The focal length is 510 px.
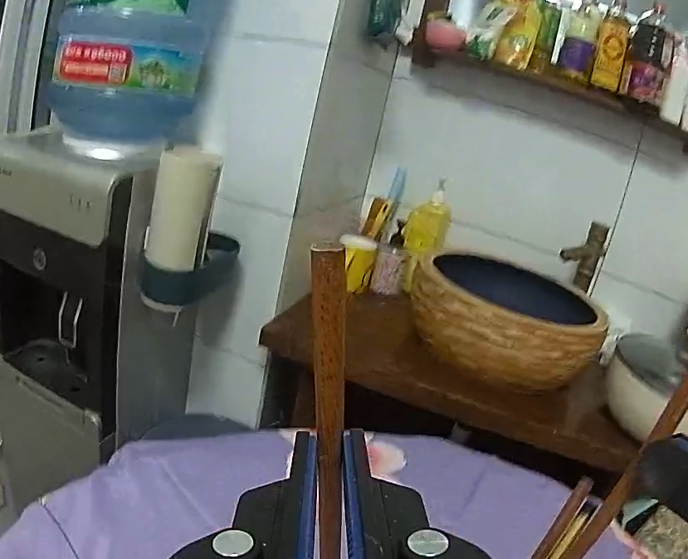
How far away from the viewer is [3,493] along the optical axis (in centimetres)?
90.3

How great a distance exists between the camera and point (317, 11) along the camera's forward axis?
0.753m

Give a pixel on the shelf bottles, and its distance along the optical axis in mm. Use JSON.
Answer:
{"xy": [606, 46], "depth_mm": 882}

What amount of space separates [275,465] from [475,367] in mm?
409

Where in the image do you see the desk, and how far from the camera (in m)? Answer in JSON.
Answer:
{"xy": [167, 502], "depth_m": 0.432}

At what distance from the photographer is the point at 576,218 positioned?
107.1cm

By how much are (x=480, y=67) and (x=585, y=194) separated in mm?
368

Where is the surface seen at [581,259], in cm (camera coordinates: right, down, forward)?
(50.6, -4.9, 100.5)

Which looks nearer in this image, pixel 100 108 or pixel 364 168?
pixel 100 108

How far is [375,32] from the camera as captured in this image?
2.773 ft

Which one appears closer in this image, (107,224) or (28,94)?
(107,224)

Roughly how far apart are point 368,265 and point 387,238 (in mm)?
120

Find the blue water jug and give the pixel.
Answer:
(136,22)

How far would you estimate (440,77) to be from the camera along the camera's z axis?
3.598 ft

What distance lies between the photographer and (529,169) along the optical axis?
3.548ft

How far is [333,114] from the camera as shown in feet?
2.878

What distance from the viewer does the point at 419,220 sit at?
1115mm

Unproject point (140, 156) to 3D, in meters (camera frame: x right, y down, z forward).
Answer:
(-0.305, -0.190, 0.713)

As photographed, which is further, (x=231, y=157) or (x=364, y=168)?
(x=364, y=168)

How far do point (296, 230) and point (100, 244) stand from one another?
35.3cm
